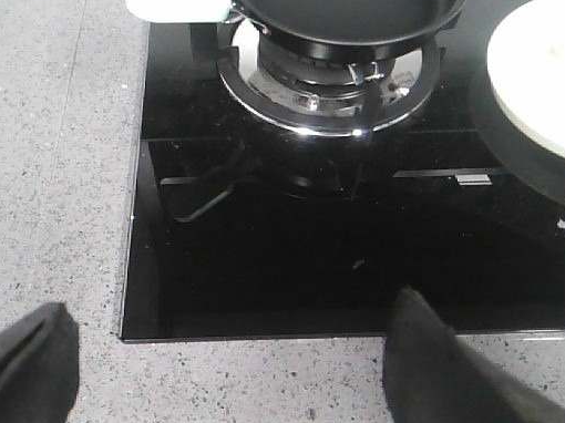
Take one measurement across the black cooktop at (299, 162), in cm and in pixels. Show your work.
Real size ≈ 29.6 cm
Edges: (138, 167), (547, 155)
Apparent size = √((547 - 138)² + (167 - 155)²) = 409 px
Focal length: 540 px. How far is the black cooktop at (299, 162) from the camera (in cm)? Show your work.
Depth = focal length · real size / apparent size = 540 · 29.6 / 409 = 39.1 cm
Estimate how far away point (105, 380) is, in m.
0.309
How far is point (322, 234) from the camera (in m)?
0.361
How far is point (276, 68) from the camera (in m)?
0.409
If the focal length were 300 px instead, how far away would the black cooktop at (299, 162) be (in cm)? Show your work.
Depth = focal length · real size / apparent size = 300 · 29.6 / 409 = 21.7 cm
